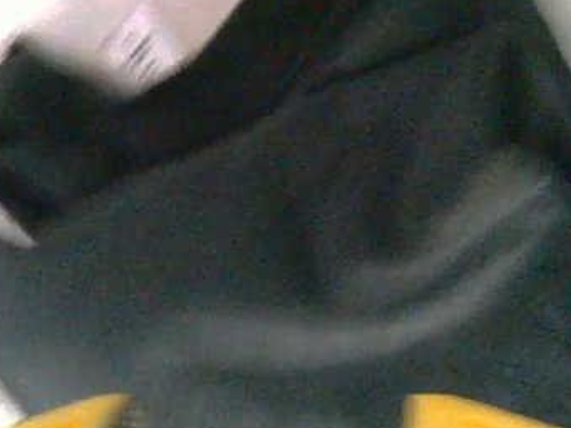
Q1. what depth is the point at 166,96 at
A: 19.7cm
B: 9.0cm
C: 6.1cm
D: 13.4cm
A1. A: 19.7cm

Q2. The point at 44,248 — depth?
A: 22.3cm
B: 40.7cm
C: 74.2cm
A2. A: 22.3cm

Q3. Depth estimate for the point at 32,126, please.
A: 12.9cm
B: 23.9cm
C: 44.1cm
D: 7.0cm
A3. B: 23.9cm

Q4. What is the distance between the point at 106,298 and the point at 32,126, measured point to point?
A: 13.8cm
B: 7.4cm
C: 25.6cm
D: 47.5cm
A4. B: 7.4cm

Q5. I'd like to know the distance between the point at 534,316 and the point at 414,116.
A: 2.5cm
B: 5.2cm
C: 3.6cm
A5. B: 5.2cm

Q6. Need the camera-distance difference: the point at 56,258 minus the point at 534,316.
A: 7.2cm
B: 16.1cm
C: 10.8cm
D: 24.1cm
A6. A: 7.2cm

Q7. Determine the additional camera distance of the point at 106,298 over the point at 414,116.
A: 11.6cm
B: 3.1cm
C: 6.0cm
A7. C: 6.0cm

